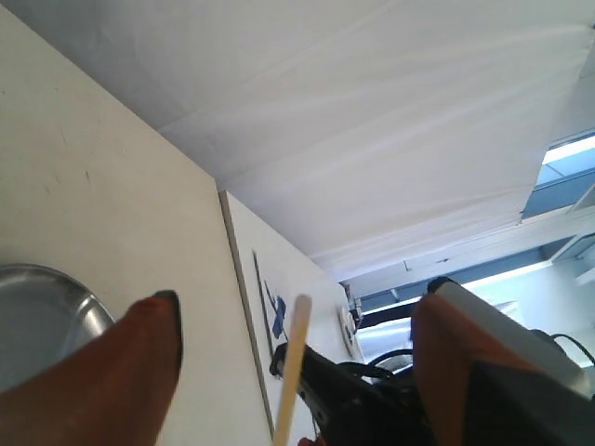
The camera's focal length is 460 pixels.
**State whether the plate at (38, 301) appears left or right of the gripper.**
left

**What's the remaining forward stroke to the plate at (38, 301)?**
10.2 inches

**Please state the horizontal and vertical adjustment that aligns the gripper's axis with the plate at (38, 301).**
9.3 inches to the left, then 6.3 inches down

